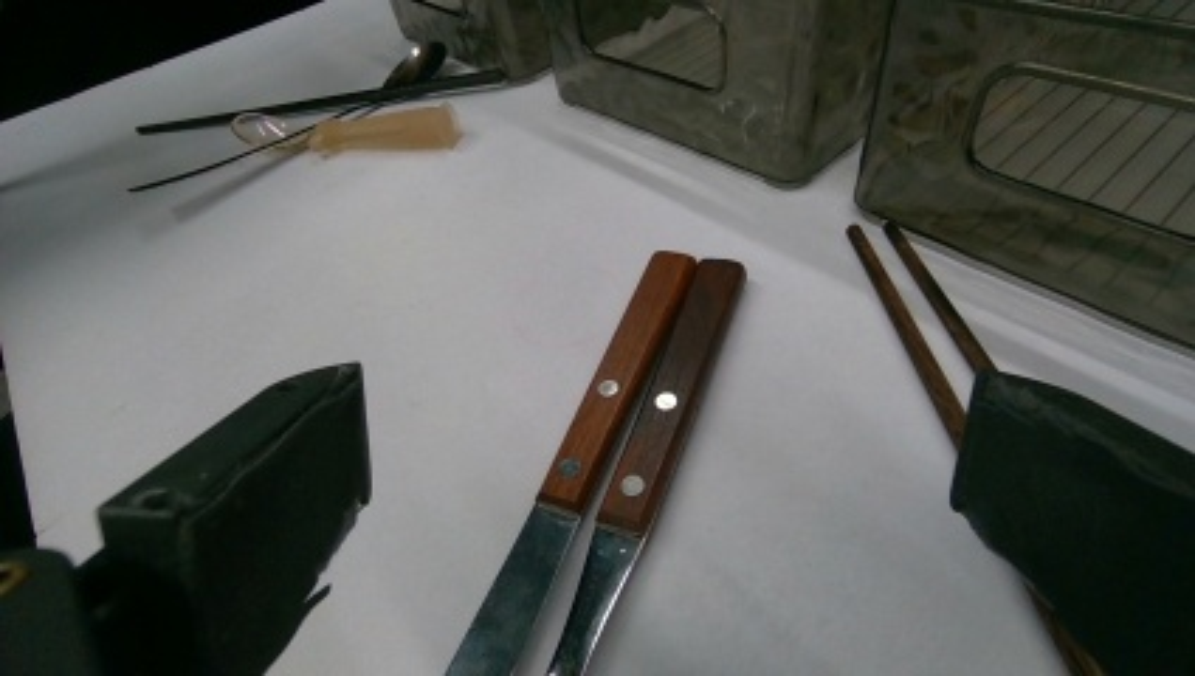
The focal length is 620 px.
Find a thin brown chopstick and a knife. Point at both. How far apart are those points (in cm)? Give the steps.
Thin brown chopstick: pixel (948, 412), depth ≈ 15.9 cm
Knife: pixel (632, 499), depth ≈ 14.9 cm
Difference across the image ≈ 8.5 cm
Depth difference = 15.9 − 14.9 = 1.0 cm
Straight-line distance = √(difference across the image² + depth difference²) = √(8.5² + 1.0²) = 8.6 cm
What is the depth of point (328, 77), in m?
0.40
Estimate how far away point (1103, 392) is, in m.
0.16
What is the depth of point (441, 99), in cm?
34.7
